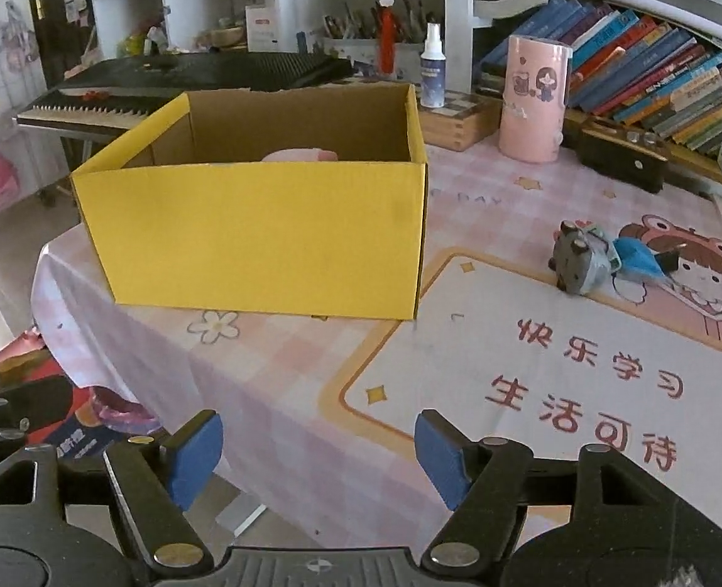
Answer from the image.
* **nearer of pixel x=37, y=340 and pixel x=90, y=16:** pixel x=37, y=340
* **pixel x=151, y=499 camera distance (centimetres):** 6.6
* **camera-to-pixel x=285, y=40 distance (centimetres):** 88.6
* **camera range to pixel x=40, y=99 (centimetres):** 101.9
